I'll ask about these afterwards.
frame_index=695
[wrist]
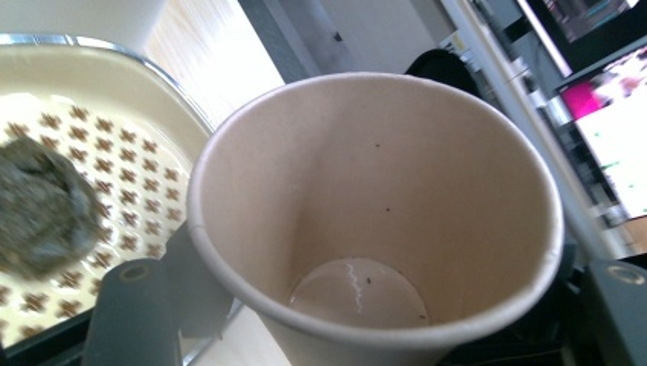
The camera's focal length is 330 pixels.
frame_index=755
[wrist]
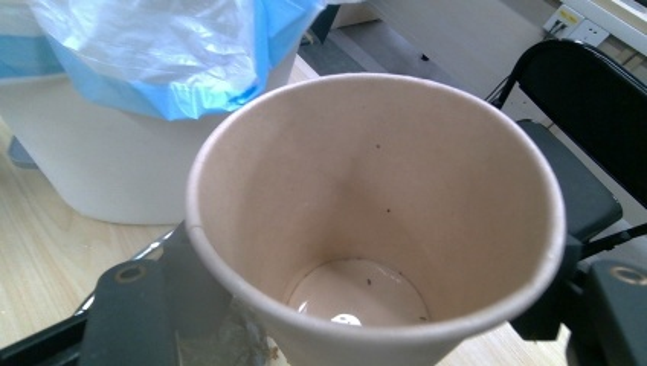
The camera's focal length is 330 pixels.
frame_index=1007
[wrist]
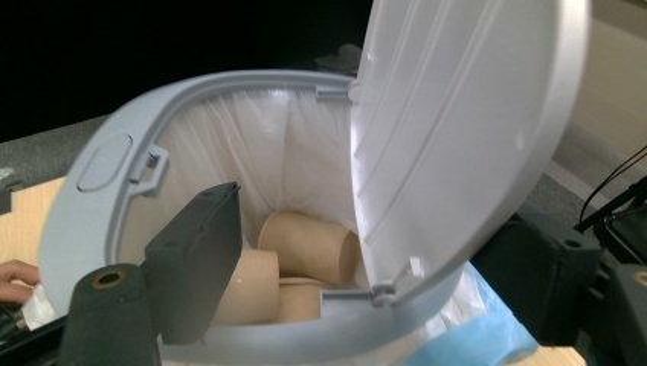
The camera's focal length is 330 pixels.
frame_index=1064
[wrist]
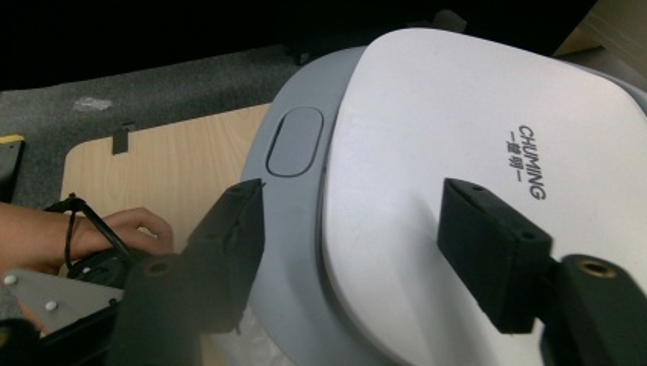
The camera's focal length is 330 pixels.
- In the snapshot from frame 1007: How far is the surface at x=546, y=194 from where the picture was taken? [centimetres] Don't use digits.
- one hundred thirty-two centimetres
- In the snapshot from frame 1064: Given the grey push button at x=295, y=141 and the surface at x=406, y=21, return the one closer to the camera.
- the grey push button at x=295, y=141
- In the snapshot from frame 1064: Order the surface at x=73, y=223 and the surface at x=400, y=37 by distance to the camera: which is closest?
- the surface at x=400, y=37
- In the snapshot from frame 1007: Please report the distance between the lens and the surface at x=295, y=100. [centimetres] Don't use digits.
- twenty-five centimetres
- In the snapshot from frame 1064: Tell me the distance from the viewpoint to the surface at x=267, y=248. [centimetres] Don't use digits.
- twelve centimetres
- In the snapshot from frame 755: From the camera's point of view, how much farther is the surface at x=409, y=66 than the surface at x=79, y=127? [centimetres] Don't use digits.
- one hundred sixty-seven centimetres
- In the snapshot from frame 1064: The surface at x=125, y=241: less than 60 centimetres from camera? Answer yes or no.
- yes
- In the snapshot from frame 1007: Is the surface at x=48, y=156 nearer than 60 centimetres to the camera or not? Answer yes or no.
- no
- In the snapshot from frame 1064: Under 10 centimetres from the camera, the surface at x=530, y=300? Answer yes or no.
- yes
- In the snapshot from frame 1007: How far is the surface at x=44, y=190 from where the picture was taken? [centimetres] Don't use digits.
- forty-seven centimetres
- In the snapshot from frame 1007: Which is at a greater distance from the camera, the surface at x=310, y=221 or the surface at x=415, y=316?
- the surface at x=310, y=221
